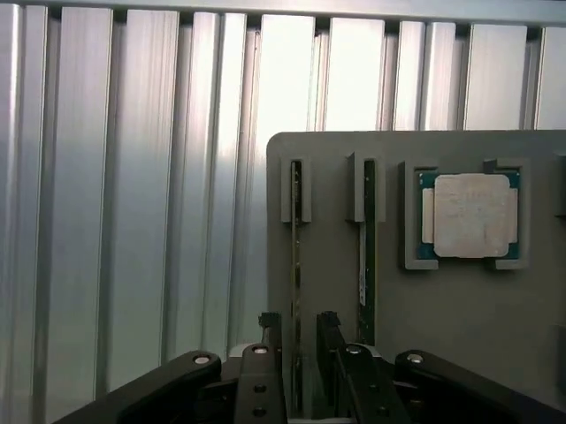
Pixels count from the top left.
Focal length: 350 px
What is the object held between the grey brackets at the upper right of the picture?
It is a computer processor with a square silver metal lid.
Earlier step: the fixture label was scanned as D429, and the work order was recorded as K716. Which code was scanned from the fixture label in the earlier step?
The code scanned from the fixture label was D429.
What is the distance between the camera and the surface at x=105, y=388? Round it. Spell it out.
Twenty-one centimetres
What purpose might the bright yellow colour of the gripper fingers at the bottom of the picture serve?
The gripper fingers at the bottom of the picture are black, not bright yellow.
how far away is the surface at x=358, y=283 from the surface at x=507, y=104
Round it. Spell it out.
Thirteen centimetres
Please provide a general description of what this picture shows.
The picture shows a black gripper at the bottom edge reaching toward a grey fixture that holds two thin upright boards and a computer processor, with a ridged silver metal surface beside and behind it.
